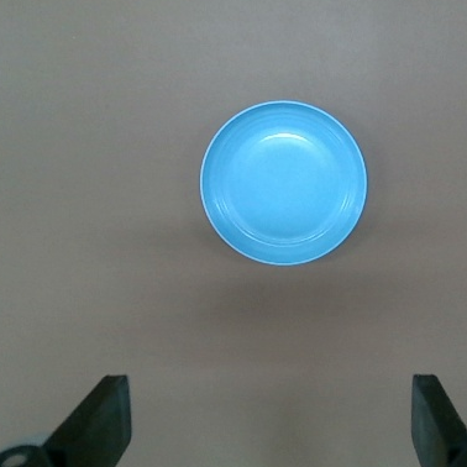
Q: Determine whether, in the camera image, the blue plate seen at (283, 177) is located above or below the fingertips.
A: Above.
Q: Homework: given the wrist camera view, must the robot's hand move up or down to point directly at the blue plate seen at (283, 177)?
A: Up.
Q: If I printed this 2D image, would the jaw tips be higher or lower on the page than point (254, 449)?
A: Higher.
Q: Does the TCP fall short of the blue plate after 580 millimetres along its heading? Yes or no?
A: No.
